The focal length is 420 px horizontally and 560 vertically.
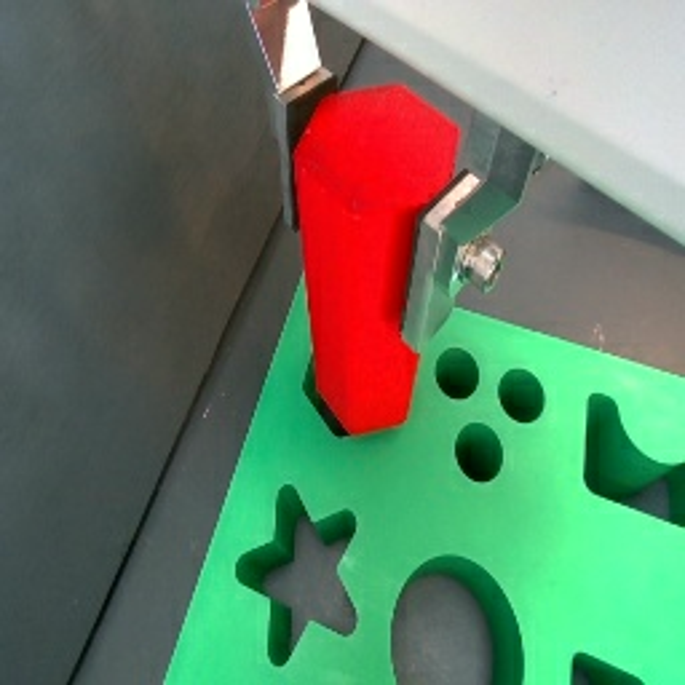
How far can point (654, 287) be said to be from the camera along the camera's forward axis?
274mm

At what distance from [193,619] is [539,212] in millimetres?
294

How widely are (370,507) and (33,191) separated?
213mm

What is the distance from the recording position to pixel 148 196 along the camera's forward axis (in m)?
0.257

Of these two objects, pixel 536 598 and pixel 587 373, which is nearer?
pixel 536 598

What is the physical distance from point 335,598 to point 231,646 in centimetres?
6.5

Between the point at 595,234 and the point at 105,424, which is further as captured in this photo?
the point at 595,234

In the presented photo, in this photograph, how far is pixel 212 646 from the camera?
0.177m

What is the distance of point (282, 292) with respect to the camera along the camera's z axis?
301 millimetres

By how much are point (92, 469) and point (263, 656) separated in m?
0.127

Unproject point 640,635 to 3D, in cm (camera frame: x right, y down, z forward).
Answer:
(12.1, 8.6, 16.4)

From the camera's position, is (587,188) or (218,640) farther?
(587,188)

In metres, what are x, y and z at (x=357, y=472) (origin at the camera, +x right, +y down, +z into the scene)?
(0.011, 0.045, 0.199)

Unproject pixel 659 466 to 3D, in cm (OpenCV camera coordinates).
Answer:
(15.0, 4.2, 19.1)

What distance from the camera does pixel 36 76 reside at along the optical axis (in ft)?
0.733

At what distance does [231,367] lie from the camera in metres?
0.283

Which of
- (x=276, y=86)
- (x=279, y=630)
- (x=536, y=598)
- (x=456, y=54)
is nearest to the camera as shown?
(x=456, y=54)

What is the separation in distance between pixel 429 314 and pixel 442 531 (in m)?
0.095

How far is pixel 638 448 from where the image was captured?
0.191m

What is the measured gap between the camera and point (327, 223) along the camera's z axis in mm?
119

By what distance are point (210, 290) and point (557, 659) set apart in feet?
0.788

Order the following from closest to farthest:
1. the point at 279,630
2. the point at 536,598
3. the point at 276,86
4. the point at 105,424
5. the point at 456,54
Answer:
the point at 456,54
the point at 276,86
the point at 536,598
the point at 279,630
the point at 105,424

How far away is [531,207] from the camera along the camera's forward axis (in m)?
0.308
